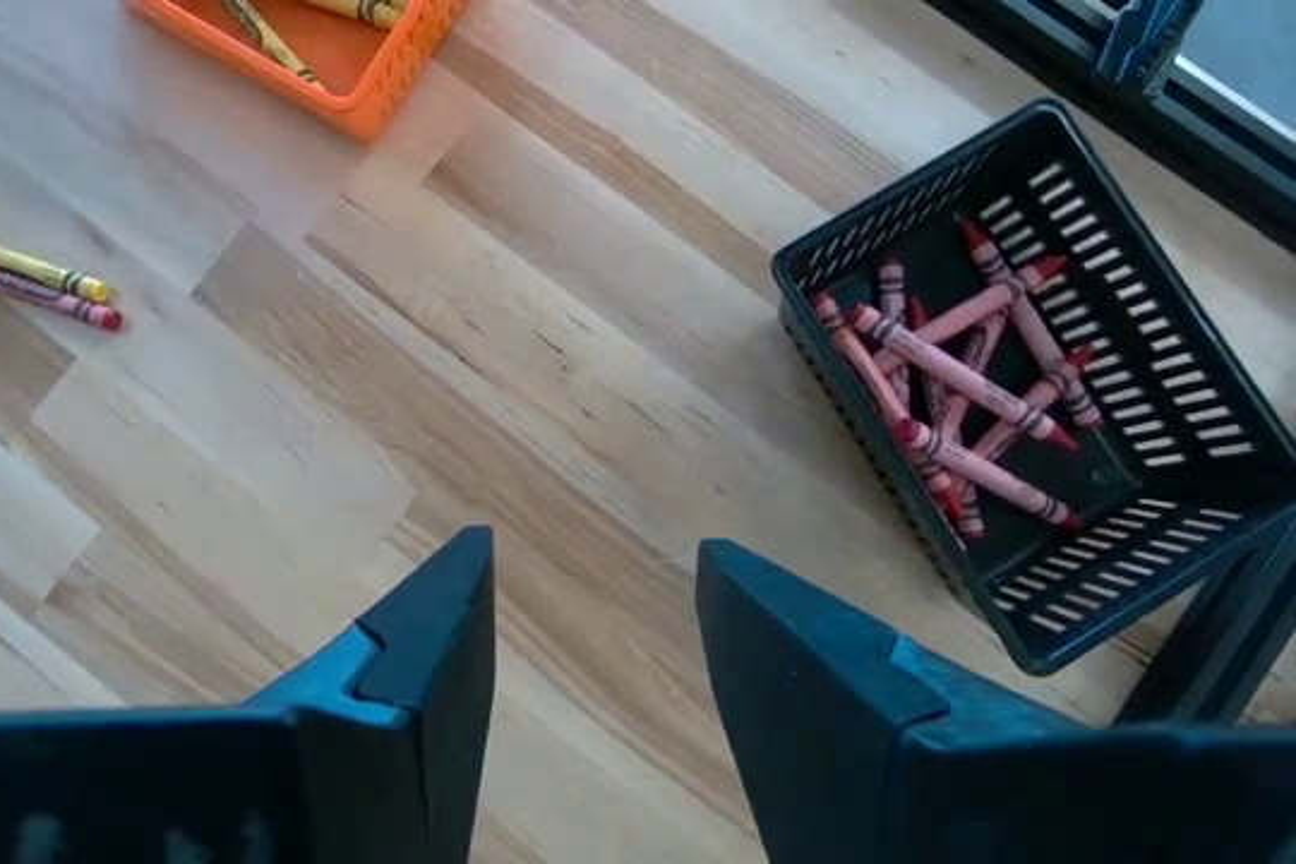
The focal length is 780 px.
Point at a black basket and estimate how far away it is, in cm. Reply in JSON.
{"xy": [1177, 483], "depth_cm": 27.7}
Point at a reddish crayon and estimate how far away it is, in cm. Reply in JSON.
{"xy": [872, 325], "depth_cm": 27.5}
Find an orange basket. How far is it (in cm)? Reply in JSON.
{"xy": [361, 92], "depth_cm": 25.8}
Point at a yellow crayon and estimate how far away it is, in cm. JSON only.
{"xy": [66, 279], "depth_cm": 29.7}
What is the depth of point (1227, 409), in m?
0.25
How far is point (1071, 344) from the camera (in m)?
0.29
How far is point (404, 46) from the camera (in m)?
0.27
